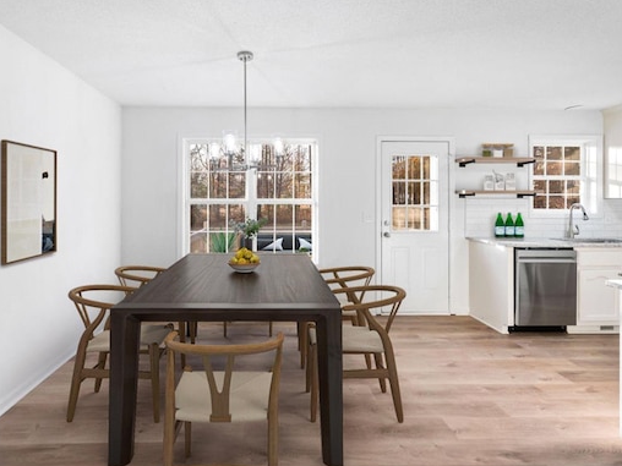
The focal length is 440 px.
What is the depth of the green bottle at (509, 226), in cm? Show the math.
Endpoints: (509, 212), (509, 237)
Physical span ≈ 28.6 cm
Span in the image = 237 − 212 = 25 px
Depth = focal length × physical span ÷ span in the image = 440 × 28.6 ÷ 25 = 503.4 cm
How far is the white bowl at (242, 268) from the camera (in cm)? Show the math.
Endpoints: (228, 265), (259, 265)
Physical span ≈ 22.7 cm
Span in the image = 259 − 228 = 31 px
Depth = focal length × physical span ÷ span in the image = 440 × 22.7 ÷ 31 = 322.2 cm
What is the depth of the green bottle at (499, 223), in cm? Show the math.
Endpoints: (499, 212), (499, 237)
Physical span ≈ 29.0 cm
Span in the image = 237 − 212 = 25 px
Depth = focal length × physical span ÷ span in the image = 440 × 29.0 ÷ 25 = 510.4 cm
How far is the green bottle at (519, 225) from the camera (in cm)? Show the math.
Endpoints: (519, 212), (519, 237)
Physical span ≈ 29.3 cm
Span in the image = 237 − 212 = 25 px
Depth = focal length × physical span ÷ span in the image = 440 × 29.3 ÷ 25 = 515.7 cm
